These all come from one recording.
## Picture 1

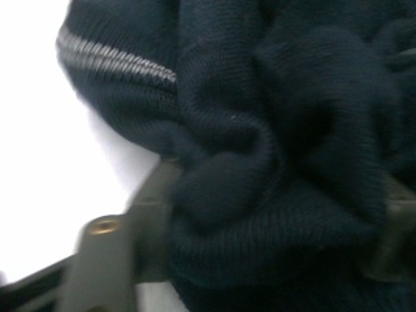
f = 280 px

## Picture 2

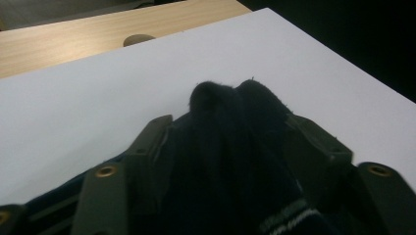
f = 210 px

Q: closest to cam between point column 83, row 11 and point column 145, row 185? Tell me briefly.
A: That would be point column 145, row 185.
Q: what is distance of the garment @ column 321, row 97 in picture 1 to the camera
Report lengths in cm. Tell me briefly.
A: The depth is 7.7 centimetres.
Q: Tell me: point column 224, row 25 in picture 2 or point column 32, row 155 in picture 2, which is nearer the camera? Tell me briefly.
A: Point column 32, row 155 in picture 2 is closer to the camera.
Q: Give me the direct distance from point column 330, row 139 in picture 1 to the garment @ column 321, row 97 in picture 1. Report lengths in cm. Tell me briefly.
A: 1.2 centimetres
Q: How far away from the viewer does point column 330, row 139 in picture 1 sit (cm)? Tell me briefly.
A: Looks like 7.6 centimetres.
